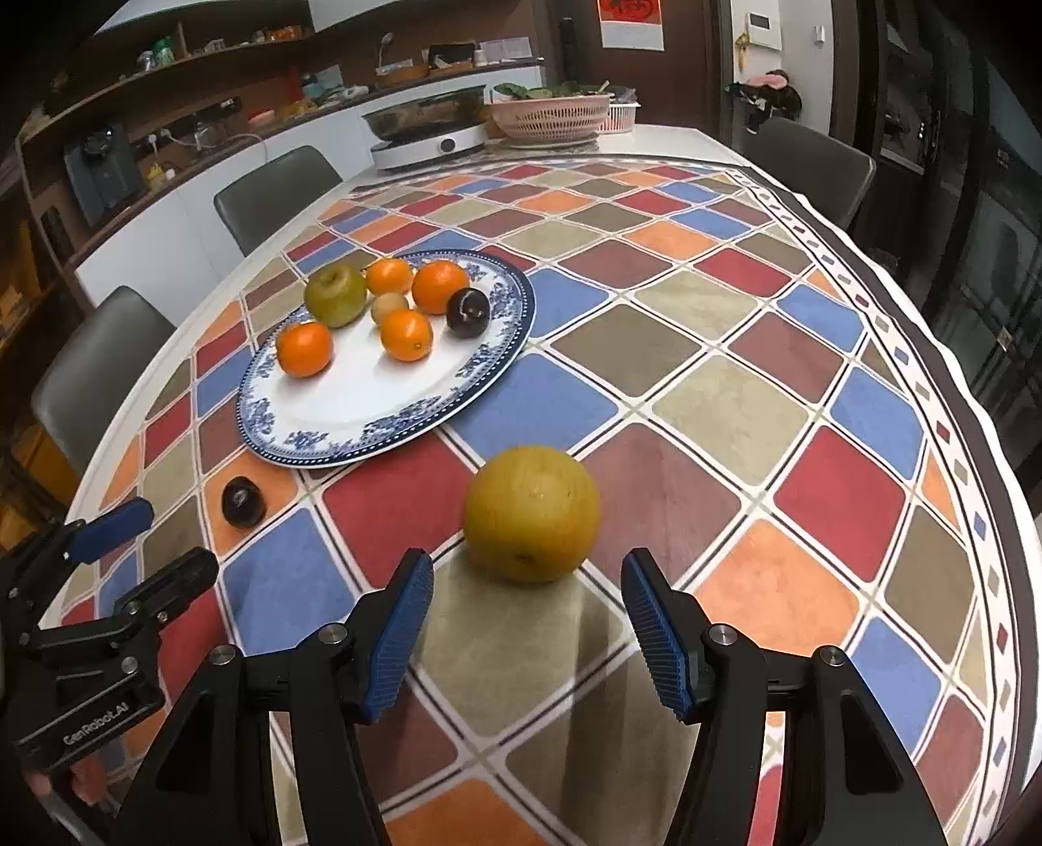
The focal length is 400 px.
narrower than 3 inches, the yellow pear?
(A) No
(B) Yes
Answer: B
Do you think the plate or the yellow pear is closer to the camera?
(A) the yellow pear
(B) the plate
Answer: A
